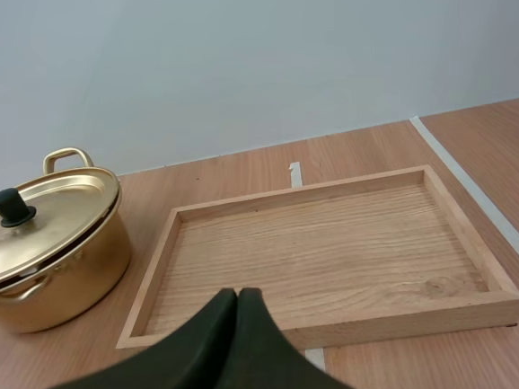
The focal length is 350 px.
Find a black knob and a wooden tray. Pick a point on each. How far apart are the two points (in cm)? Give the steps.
Black knob: pixel (9, 206), depth: about 28.6 cm
Wooden tray: pixel (321, 260), depth: about 28.3 cm
Gap in the image plane: about 26.3 cm
Depth gap = 28.6 - 28.3 = 0.3 cm
Total distance = sqrt(gap in the image plane^2 + depth gap^2) = sqrt(26.3^2 + 0.3^2) = 26.3 cm
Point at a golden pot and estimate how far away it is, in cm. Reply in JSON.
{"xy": [52, 253], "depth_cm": 24.9}
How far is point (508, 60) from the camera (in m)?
0.422
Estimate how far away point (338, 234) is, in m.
0.302
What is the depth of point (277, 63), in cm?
41.9
